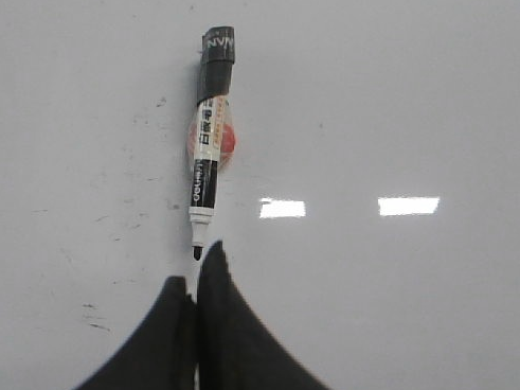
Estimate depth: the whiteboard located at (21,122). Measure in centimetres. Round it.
34 cm

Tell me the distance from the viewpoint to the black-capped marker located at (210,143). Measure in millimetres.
303 mm

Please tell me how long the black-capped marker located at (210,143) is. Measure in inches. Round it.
5 in

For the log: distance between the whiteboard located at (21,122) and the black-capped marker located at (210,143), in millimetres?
127 mm

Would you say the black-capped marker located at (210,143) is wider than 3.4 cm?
no

